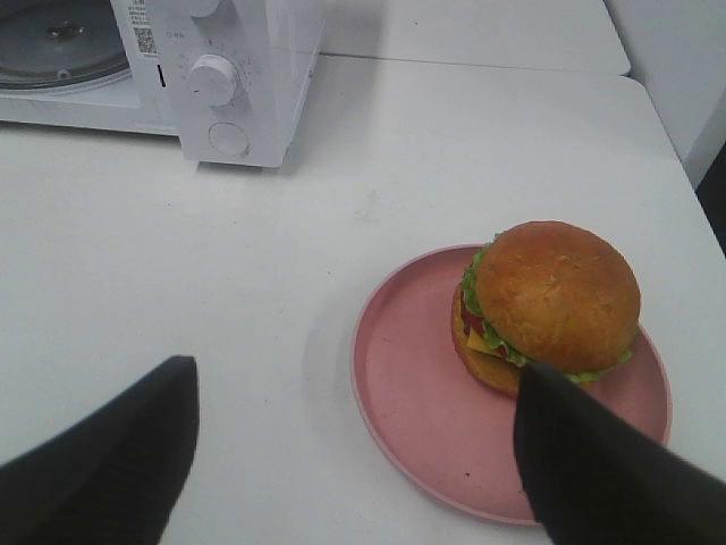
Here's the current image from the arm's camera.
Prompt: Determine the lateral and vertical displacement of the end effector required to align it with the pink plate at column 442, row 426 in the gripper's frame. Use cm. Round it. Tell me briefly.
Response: Jog 6 cm right and 16 cm down.

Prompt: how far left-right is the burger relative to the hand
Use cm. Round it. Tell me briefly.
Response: 11 cm right or so.

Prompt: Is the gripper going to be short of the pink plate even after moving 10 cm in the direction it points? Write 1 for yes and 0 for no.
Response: 1

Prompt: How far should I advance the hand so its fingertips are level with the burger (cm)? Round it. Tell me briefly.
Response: Approximately 20 cm.

